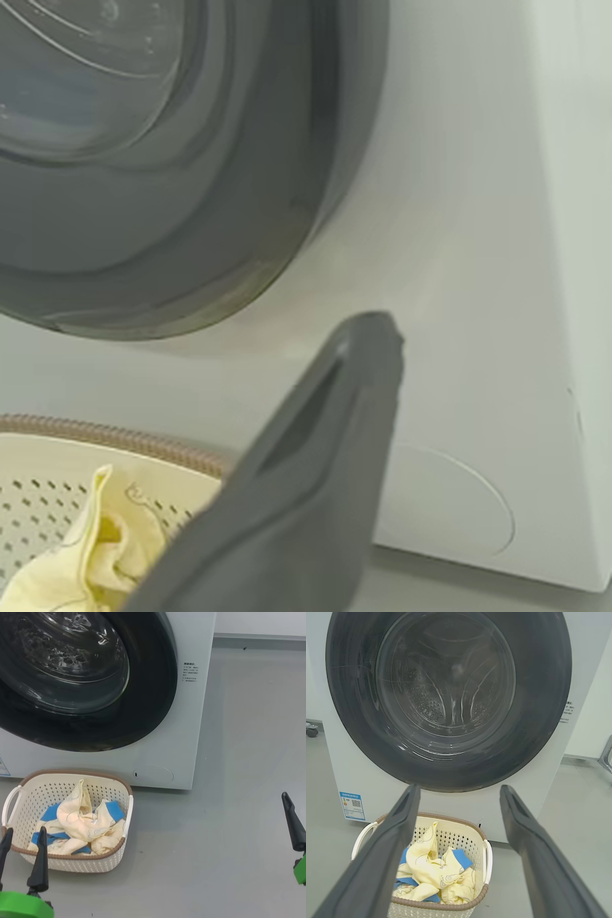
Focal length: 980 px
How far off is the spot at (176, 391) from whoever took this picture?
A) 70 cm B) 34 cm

A) 70 cm

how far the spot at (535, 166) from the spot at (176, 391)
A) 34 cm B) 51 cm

A) 34 cm

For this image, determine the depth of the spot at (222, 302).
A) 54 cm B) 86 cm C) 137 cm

A) 54 cm

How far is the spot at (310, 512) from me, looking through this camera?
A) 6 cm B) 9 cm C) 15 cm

B) 9 cm

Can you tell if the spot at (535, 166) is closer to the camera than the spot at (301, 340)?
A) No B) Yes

B) Yes

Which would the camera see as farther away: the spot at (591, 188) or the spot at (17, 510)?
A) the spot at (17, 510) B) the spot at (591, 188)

A) the spot at (17, 510)

